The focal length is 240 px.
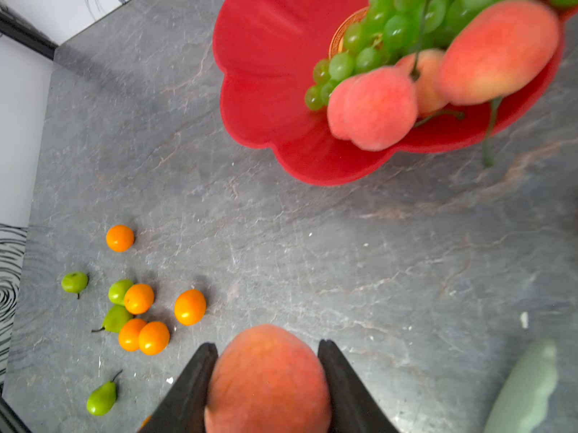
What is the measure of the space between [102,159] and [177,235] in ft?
0.73

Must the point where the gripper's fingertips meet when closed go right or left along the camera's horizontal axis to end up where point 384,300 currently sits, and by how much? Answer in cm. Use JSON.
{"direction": "right", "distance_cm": 8.1}

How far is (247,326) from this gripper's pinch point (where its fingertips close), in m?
0.15

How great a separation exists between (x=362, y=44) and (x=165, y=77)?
27.6cm

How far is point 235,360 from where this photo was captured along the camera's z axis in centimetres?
7.5

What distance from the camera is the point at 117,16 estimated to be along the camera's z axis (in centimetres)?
40.0

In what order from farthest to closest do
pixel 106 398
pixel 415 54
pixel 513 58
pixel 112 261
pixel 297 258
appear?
pixel 112 261
pixel 106 398
pixel 297 258
pixel 415 54
pixel 513 58

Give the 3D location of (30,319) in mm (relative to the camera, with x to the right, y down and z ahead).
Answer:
(-502, 187, 425)

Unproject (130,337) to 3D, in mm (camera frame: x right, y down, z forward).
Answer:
(-183, 130, 264)

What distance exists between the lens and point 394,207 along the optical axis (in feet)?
0.65

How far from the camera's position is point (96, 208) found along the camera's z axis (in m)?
0.37

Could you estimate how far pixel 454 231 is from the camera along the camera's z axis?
0.591ft

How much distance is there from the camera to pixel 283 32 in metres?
0.24

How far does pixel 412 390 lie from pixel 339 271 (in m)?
0.09

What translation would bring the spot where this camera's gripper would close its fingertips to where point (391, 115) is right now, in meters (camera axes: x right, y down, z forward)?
(0.068, -0.104, 0.051)

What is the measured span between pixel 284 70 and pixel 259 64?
0.085ft

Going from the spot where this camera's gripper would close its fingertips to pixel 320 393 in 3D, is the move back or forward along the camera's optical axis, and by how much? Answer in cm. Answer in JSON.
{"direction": "back", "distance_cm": 2.1}

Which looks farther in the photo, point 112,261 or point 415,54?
point 112,261

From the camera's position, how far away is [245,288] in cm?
24.2

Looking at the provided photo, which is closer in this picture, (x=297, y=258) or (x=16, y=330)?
(x=297, y=258)

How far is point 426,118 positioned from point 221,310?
0.775ft

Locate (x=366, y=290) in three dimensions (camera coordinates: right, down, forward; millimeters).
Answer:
(60, 54, 198)

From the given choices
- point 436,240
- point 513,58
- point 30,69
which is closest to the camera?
point 513,58

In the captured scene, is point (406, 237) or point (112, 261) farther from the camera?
point (112, 261)

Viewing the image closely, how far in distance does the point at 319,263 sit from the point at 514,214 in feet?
0.43

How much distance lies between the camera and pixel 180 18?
32.8cm

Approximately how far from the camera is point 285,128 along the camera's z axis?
218mm
